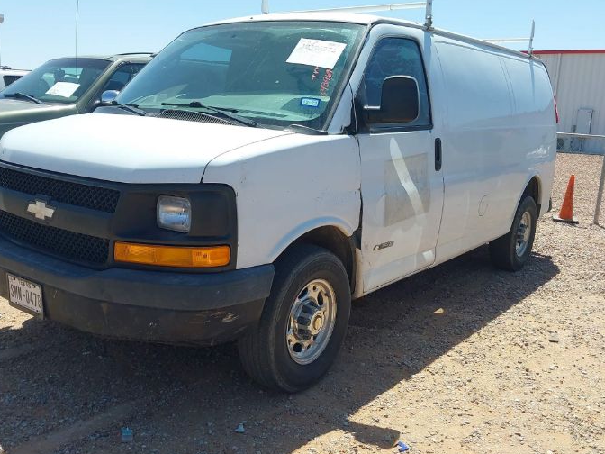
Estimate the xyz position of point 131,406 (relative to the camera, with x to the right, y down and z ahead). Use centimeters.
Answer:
(-95, 100, 366)

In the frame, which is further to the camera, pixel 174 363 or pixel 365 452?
pixel 174 363

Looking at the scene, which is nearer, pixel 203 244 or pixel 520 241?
pixel 203 244

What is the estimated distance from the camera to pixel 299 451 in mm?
3336

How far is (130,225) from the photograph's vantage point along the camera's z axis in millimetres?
3197

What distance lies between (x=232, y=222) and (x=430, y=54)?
251cm

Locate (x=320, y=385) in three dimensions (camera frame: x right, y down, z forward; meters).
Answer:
(0.11, 0.98, 4.06)

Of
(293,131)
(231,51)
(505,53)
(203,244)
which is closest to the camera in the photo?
(203,244)

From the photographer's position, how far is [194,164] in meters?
3.16

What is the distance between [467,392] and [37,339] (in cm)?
287

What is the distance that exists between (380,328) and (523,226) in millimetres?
2801

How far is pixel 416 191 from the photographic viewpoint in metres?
4.58

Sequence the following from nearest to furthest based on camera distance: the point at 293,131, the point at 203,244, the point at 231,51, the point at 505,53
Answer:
the point at 203,244 < the point at 293,131 < the point at 231,51 < the point at 505,53

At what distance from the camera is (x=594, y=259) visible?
779cm

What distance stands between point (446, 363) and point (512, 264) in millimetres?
2705

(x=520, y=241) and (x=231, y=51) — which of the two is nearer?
(x=231, y=51)

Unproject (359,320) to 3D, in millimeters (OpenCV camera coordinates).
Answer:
(457, 745, 5276)

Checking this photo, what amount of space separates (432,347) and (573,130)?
24.1 meters

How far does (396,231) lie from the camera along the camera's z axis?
443cm

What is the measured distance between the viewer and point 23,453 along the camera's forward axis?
3.16 m

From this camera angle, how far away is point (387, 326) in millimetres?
5197

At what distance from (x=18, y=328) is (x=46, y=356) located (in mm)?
582

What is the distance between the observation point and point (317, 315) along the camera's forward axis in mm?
3901
